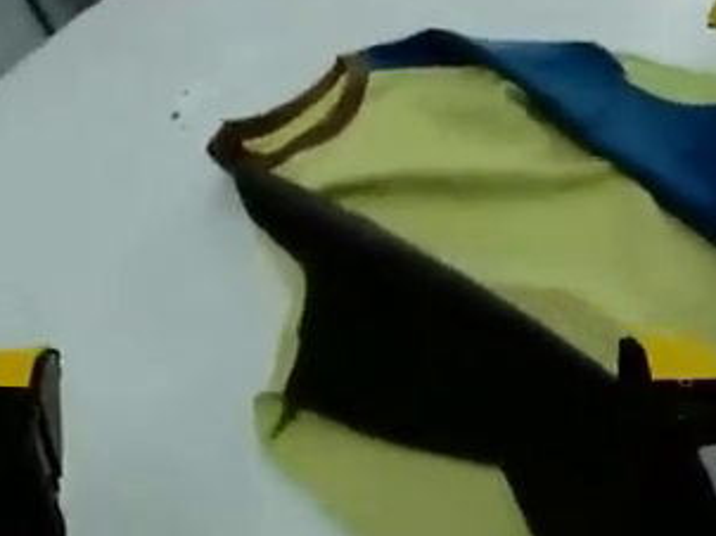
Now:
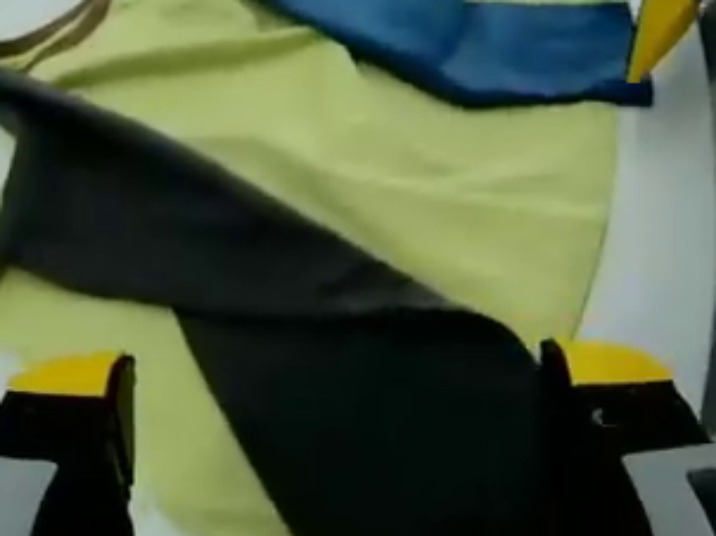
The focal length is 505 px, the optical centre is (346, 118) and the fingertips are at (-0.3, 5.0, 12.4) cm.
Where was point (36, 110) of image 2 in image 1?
[316, 233]
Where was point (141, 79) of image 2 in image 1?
[424, 199]
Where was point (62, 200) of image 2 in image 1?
[368, 349]
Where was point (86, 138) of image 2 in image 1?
[389, 282]
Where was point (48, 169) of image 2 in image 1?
[345, 311]
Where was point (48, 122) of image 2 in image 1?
[334, 250]
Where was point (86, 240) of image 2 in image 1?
[399, 395]
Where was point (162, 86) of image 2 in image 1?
[452, 213]
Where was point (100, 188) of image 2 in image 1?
[410, 338]
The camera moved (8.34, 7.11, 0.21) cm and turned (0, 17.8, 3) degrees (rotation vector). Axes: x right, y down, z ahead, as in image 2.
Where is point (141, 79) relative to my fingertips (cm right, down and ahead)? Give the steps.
Match in image 1: (424, 199)
Lens distortion: too large to triangulate
Estimated depth: about 28.5 cm
Right of the camera: about -12.3 cm
Down from the camera: about -2.4 cm
From the fingertips = (right, down, depth) - fingertips = (-12.3, -2.4, 28.5) - (-0.3, 5.0, 12.4) = (-12.0, -7.4, 16.1) cm
Between the fingers? no
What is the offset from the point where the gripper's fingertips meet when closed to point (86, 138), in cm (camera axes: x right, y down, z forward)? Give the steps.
Match in image 1: (389, 282)
Lens distortion: too large to triangulate
Estimated depth: about 23.2 cm
Right of the camera: about -13.2 cm
Down from the camera: about 1.0 cm
From the fingertips = (right, down, depth) - fingertips = (-13.2, 1.0, 23.2) - (-0.3, 5.0, 12.4) = (-12.9, -4.0, 10.8) cm
Between the fingers? no
